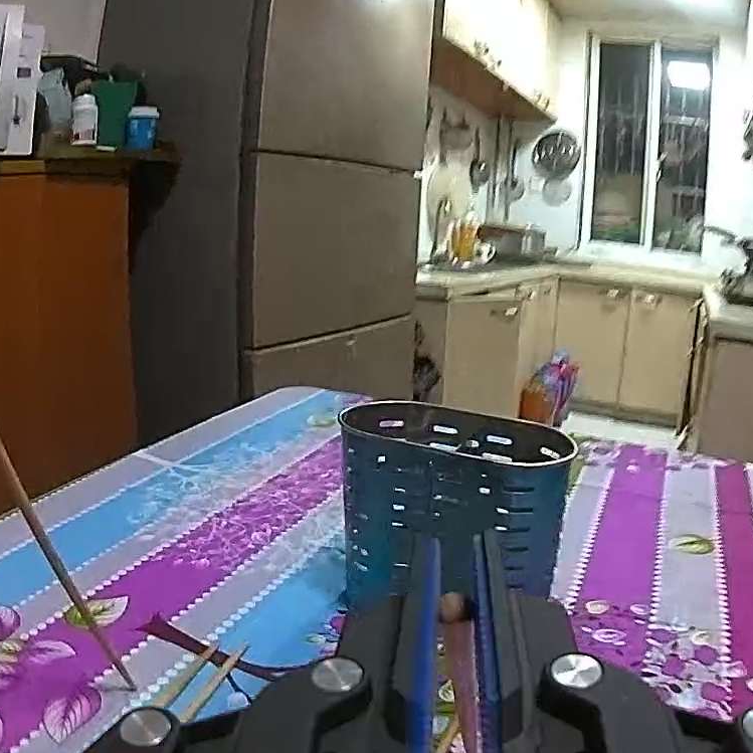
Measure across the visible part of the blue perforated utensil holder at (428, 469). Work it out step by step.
Real size ≈ 14.4 cm
Edge pixels: (344, 506), (565, 497)
Size in pixels = √((565 - 344)² + (506 - 497)²) = 221 px
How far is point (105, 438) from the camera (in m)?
1.055
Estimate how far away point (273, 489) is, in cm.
60.4
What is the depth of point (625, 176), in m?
3.489
